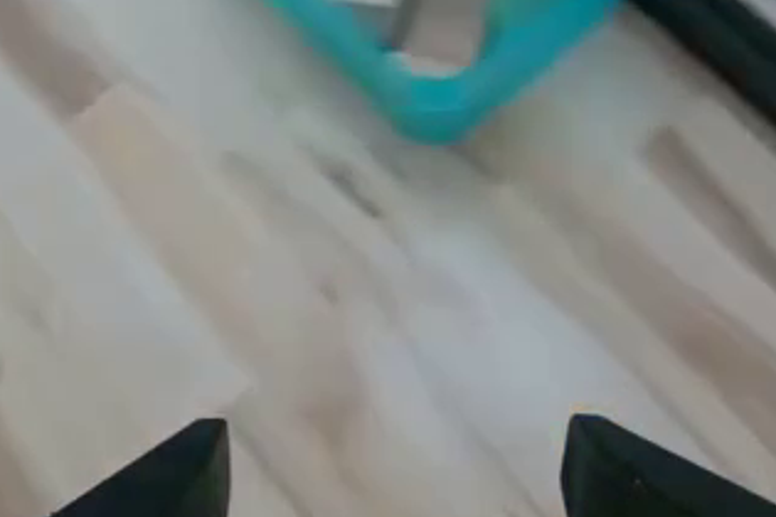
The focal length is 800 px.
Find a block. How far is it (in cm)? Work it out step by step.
Pixel: (447, 30)
Opposite edges: (410, 5), (486, 24)
Apparent size = sqrt((486 - 410)**2 + (24 - 5)**2) = 78 px
Physical size ~ 3.3 cm
Depth = focal length * physical size / apparent size = 800 * 3.3 / 78 = 33.8 cm
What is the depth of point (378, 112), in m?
0.342
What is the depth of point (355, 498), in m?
0.301
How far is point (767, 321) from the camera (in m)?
0.302
